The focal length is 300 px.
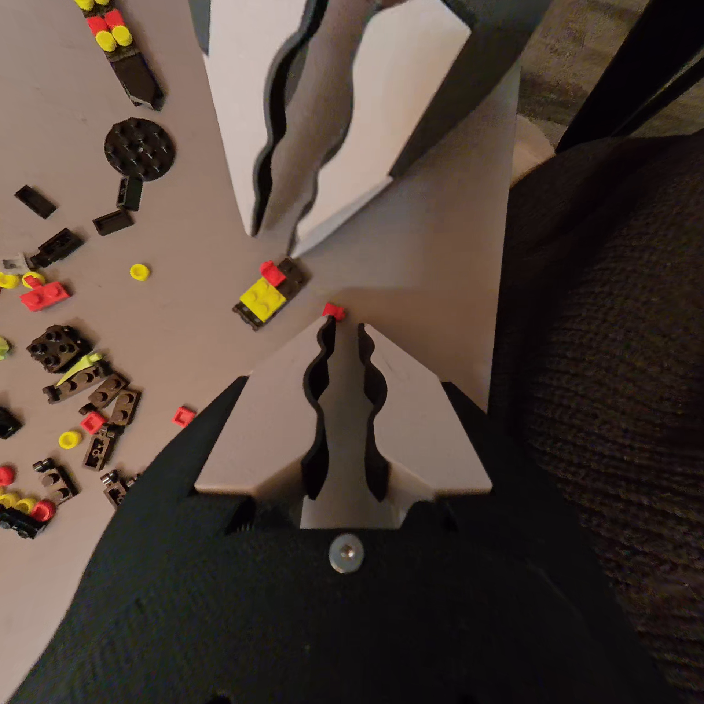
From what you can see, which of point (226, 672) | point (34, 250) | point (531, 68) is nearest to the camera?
point (226, 672)

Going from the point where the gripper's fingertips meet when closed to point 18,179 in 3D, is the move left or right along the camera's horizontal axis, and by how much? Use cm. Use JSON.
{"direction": "left", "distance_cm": 16.4}

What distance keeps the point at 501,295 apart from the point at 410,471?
0.148m

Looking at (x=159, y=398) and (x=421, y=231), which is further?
(x=421, y=231)

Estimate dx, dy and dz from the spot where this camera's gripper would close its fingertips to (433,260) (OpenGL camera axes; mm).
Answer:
(46, 37, -13)

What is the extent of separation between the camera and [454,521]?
0.059 metres

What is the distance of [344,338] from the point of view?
157mm

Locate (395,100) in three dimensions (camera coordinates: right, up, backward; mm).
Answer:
(13, 76, -89)

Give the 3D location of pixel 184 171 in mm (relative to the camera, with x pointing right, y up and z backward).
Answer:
(-87, 94, -154)

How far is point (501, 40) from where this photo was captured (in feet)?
0.250

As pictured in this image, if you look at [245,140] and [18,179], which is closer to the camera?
[245,140]

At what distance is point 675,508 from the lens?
0.286 feet

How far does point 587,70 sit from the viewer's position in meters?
1.018

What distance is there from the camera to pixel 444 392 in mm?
91

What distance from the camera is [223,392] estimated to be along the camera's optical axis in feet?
0.296

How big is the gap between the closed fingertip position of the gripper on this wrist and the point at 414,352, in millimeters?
38

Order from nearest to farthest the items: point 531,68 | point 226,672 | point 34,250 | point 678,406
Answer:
point 226,672 → point 678,406 → point 34,250 → point 531,68

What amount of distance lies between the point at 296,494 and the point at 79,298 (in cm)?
15.4

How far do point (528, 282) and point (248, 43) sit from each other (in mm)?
161

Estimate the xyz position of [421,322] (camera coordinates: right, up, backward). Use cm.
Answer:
(3.8, 1.6, -16.2)

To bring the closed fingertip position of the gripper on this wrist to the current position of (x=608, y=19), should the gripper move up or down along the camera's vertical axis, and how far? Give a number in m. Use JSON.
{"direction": "up", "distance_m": 1.157}

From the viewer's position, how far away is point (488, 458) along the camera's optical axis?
0.071 metres

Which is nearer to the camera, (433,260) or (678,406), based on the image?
(678,406)

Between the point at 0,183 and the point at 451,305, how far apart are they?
234 millimetres

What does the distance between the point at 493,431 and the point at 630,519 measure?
0.059 meters

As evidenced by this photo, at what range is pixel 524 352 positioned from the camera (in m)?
0.145

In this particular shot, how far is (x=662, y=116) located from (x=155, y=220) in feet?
5.337
